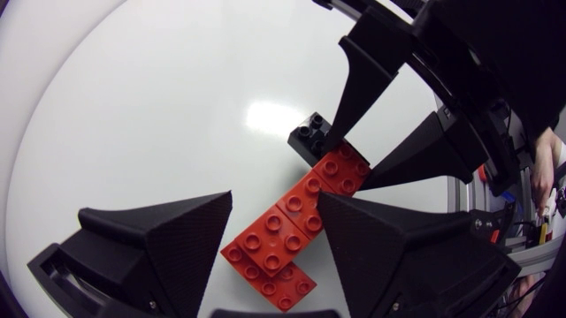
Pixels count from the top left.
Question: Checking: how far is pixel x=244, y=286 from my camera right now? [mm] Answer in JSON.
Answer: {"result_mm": 150}

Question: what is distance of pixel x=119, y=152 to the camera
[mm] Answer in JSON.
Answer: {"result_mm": 193}

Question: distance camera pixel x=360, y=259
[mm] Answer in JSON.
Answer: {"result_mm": 64}

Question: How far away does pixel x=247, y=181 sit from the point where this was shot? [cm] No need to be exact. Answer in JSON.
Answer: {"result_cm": 19}

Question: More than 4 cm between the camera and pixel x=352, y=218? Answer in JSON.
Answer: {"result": true}

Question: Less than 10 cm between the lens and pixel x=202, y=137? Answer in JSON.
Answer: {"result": false}

